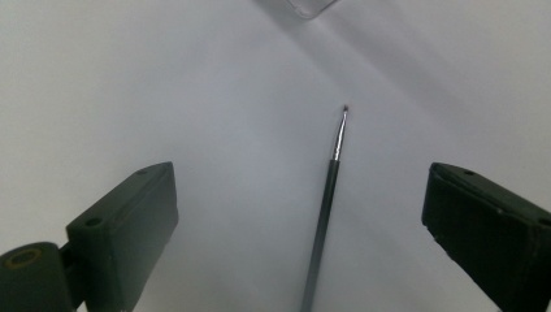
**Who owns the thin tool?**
Can't tell from the photo.

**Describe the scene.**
A thin tool like a fine brush, with a dark handle and a shiny metal end, lies on a plain pale surface. Dark gripper fingers reach in from the left and right. Part of a clear object shows at the top edge.

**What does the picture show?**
It shows a slim, dark-handled tool resembling a fine brush on a pale surface between two dark gripper fingers.

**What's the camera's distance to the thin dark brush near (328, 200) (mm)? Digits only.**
164

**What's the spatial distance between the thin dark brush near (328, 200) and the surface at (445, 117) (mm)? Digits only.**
87

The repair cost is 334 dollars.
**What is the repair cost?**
The repair cost is 334 dollars.

